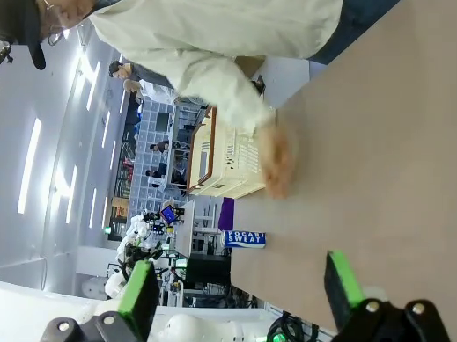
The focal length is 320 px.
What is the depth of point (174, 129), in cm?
576.4
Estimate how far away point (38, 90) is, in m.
2.897
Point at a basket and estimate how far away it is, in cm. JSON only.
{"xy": [239, 174], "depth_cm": 91.5}
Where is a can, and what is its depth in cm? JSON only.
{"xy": [244, 239], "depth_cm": 97.1}
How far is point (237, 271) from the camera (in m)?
1.144
